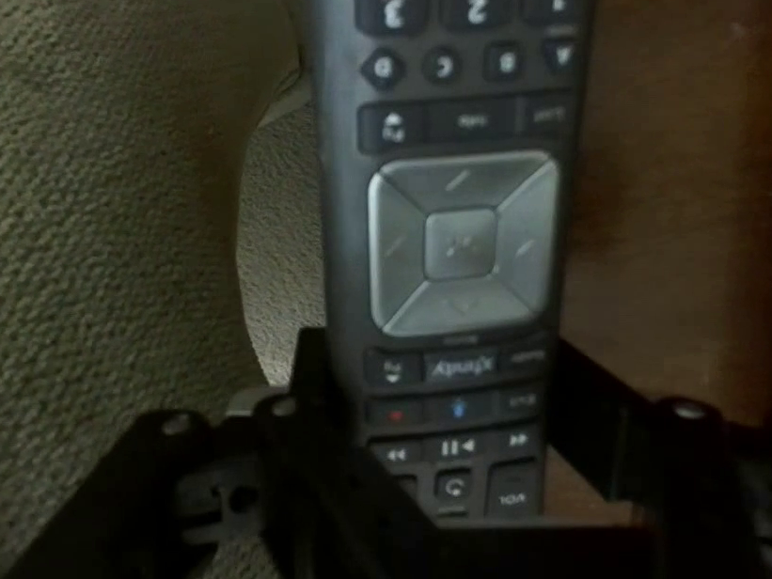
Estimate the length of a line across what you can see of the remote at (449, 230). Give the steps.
Physical span: about 4.5 cm
Edges: (323, 230), (563, 230)
Apparent span = 563 - 323 = 240 px
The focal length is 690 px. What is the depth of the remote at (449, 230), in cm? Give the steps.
Distance from the camera = focal length * physical span / apparent span = 690 * 4.5 / 240 = 12.9 cm
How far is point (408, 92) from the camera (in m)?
0.12
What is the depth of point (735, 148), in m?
0.17
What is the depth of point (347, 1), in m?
0.11
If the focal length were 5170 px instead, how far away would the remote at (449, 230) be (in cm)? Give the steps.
Distance from the camera = focal length * physical span / apparent span = 5170 * 4.5 / 240 = 96.9 cm
